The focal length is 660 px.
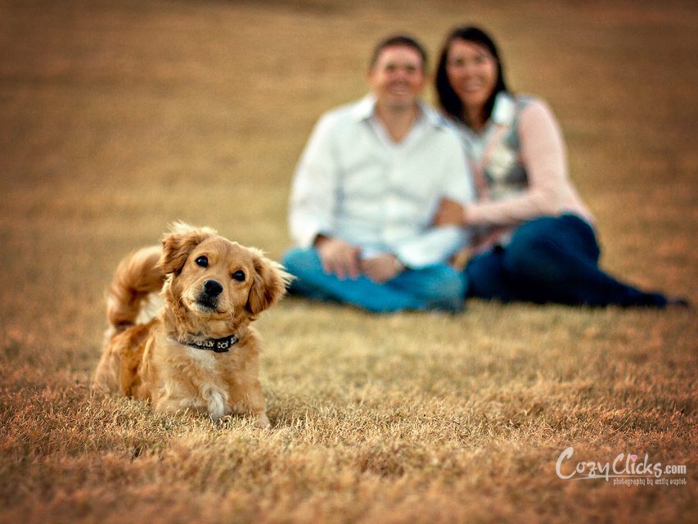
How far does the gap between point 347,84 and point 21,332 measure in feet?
51.5

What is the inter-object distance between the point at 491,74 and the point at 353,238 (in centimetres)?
201

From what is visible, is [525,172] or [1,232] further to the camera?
[1,232]

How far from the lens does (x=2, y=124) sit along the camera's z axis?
15.7 metres

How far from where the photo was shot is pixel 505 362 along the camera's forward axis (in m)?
4.63

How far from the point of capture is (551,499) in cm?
246

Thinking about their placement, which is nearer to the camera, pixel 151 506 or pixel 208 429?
pixel 151 506

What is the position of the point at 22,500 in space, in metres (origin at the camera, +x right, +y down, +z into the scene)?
(-1.14, 0.83, 2.31)

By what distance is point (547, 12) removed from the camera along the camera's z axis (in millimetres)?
28932

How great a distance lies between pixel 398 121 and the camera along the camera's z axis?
638 cm

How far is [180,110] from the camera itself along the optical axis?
1760 cm

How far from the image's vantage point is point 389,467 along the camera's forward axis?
9.05 feet

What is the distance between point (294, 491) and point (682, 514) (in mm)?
1375

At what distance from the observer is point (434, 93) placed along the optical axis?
682 cm

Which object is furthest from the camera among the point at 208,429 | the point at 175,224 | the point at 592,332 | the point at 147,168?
the point at 147,168

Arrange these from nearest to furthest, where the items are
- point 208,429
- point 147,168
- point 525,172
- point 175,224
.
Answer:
point 208,429
point 175,224
point 525,172
point 147,168

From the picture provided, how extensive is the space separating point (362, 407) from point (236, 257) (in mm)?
1076

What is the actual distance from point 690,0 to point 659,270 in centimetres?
2440

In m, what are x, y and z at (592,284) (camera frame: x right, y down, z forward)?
(2.26, 0.21, 6.18)

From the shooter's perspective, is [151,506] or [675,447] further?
[675,447]

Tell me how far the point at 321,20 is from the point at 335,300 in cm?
2216

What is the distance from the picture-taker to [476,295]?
6.72 meters

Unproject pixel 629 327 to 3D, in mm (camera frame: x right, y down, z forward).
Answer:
(2344, 543, 5575)
